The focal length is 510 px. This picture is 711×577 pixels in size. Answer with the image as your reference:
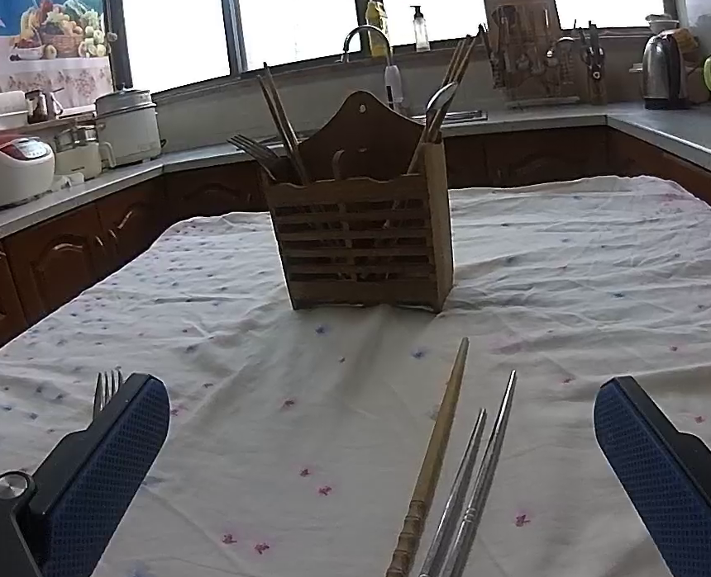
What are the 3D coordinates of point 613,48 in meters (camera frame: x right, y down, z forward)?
(0.932, -0.849, 1.517)

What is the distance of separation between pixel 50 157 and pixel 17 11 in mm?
885

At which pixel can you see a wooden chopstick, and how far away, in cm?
(425, 481), 23.5 cm

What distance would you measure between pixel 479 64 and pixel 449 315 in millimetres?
1648

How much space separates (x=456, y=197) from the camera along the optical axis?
2.300 feet

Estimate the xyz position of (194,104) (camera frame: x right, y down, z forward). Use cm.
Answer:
(-74.9, -82.8, 214.8)

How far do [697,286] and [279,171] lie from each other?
37.4cm

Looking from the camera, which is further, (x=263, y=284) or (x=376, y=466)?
(x=263, y=284)

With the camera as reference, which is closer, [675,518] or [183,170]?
[675,518]

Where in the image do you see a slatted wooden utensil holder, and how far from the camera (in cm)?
[361, 234], 41.3 cm

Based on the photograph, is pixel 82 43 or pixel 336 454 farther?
pixel 82 43

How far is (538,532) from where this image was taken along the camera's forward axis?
19.1 centimetres

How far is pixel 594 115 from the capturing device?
1241 mm

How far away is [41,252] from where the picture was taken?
1.106 m

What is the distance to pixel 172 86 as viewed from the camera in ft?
7.286

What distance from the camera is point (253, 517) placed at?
0.752ft

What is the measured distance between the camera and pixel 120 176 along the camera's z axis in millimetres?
1452

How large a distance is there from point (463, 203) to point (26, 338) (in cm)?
57.1

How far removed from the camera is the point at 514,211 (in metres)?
0.624
